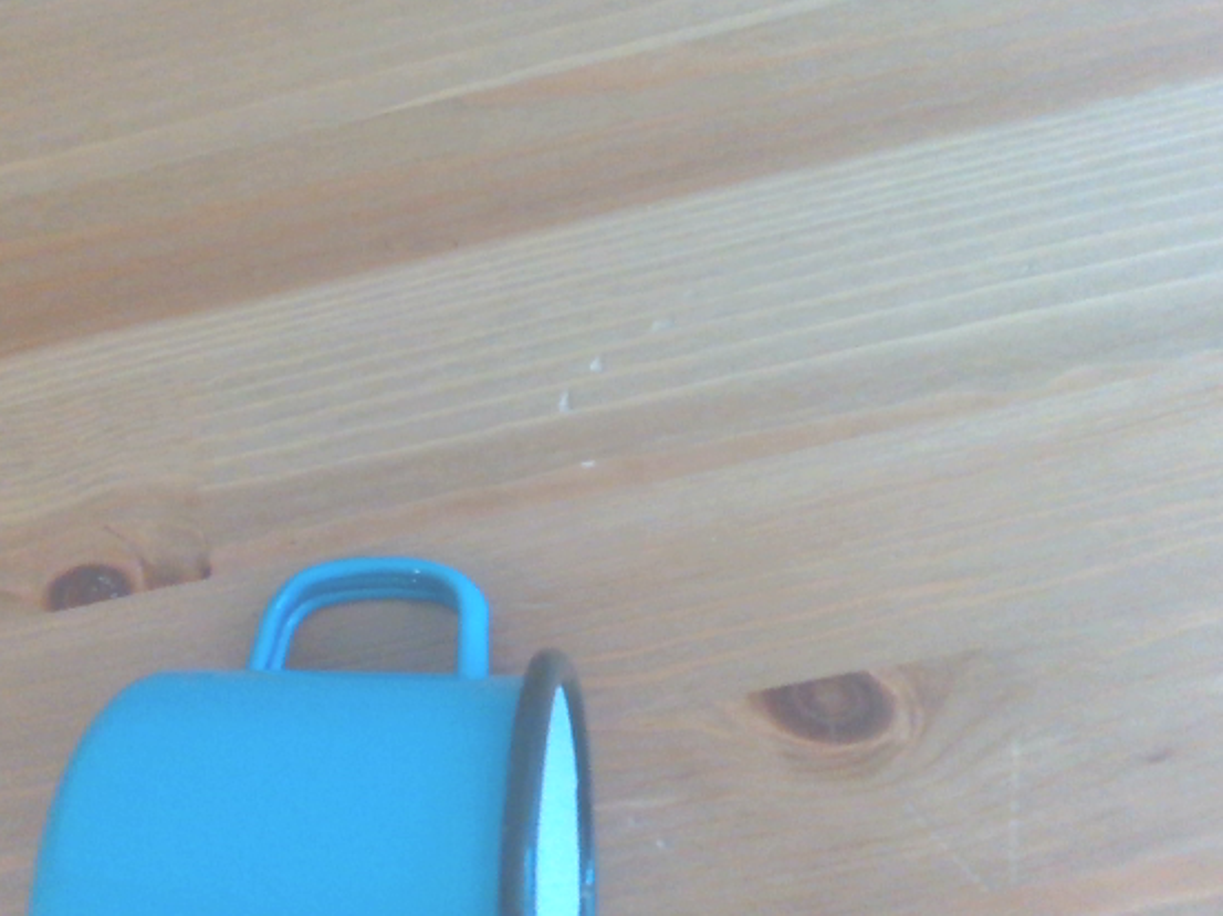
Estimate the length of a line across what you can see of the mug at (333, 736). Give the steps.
Physical size ≈ 9.0 cm
Endpoints: (85, 736), (587, 736)
Size in pixels = 587 − 85 = 502 px
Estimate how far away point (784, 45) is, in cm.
29.1
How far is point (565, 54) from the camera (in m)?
0.29
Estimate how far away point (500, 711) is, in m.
0.21
